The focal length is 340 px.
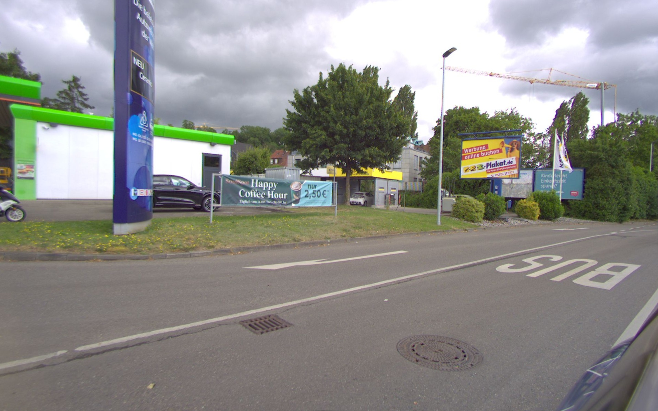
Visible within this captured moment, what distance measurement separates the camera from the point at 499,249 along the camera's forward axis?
35.1ft

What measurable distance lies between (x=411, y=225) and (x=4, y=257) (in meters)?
12.6

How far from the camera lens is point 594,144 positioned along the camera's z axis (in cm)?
3033

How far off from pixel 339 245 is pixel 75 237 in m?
6.70

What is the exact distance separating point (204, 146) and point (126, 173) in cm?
1283

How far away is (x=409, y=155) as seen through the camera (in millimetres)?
44892

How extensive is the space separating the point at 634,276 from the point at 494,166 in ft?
54.8

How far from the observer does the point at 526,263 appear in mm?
8480

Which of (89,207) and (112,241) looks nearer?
(112,241)

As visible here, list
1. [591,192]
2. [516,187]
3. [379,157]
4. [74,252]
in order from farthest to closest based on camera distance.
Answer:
1. [516,187]
2. [591,192]
3. [379,157]
4. [74,252]

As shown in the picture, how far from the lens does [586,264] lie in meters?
8.48

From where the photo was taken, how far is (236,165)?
27.6m

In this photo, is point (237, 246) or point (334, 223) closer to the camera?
point (237, 246)

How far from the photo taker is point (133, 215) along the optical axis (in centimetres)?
880

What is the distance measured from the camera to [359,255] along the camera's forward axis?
8828mm

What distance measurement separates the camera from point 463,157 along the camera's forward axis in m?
23.8

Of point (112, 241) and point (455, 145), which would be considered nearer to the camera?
point (112, 241)

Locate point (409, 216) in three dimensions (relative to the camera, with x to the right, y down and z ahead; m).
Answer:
(4.14, 0.73, 16.63)

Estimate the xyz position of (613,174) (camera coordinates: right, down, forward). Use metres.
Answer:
(24.80, -2.24, 29.18)

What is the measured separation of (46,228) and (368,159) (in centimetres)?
1698

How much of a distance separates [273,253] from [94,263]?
378 centimetres

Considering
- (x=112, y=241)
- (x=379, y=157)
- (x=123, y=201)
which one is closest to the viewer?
(x=112, y=241)

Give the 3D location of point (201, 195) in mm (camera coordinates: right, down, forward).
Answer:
(-5667, -257, 15663)
